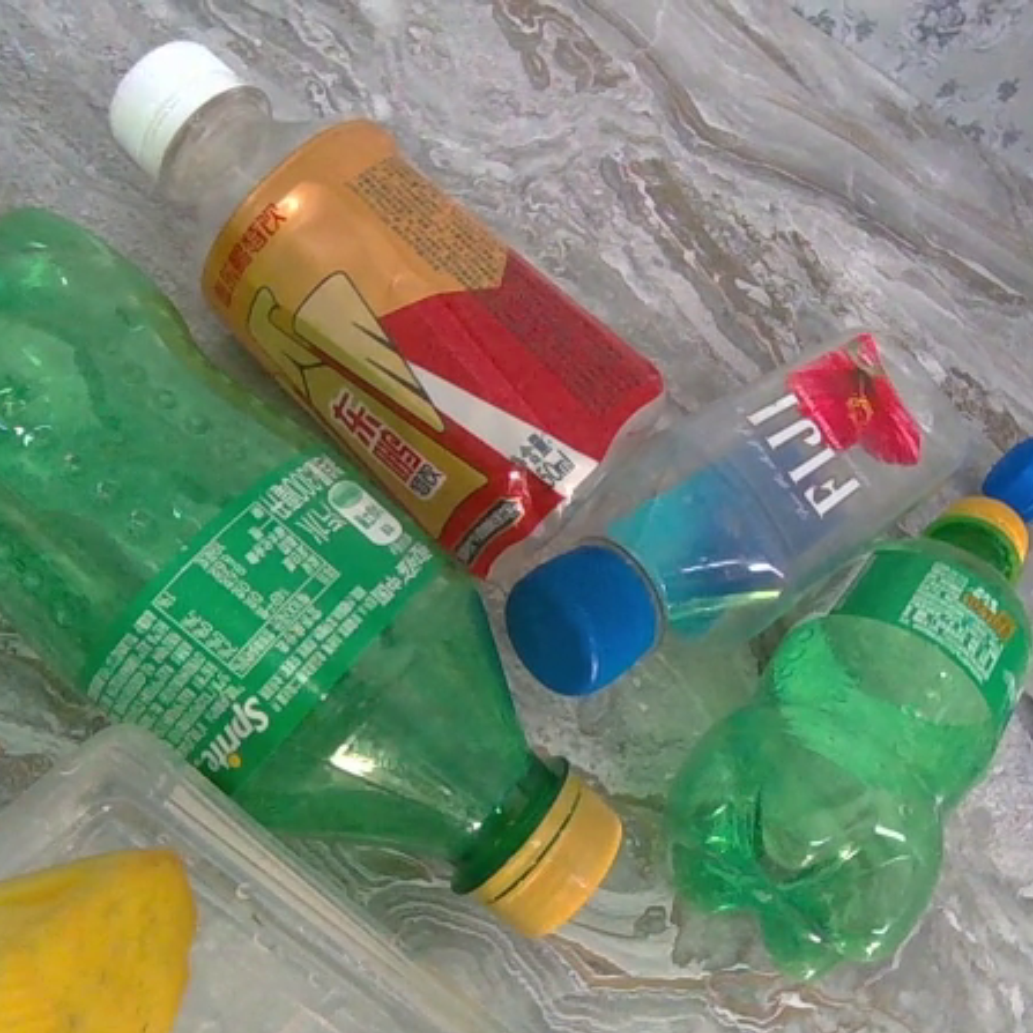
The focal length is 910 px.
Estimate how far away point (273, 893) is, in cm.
13.0
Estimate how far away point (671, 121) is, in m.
0.353
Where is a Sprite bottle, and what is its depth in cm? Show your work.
Position in the image: (227, 558)
Endpoints: (111, 715), (322, 446)
Size in pixels = sqrt((322 - 111)**2 + (715 - 446)**2) = 342 px
Actual size ~ 5.6 cm
Depth = focal length * actual size / size in pixels = 910 * 5.6 / 342 = 14.9 cm
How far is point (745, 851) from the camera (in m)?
0.194
